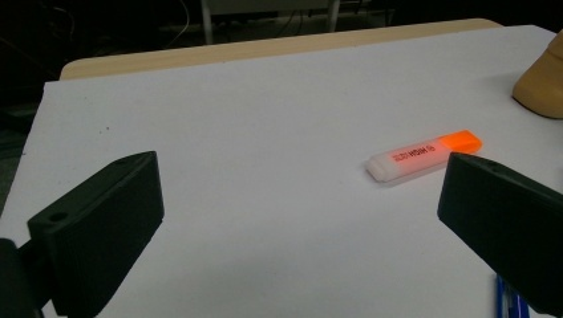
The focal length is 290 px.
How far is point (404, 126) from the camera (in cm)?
30.2
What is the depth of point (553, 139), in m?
0.302
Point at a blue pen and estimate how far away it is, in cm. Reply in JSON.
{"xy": [510, 304], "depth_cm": 17.8}
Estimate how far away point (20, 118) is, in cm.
103.2
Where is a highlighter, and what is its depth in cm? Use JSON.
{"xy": [413, 158], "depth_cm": 25.0}
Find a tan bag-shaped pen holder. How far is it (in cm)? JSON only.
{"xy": [538, 88], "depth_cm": 32.2}
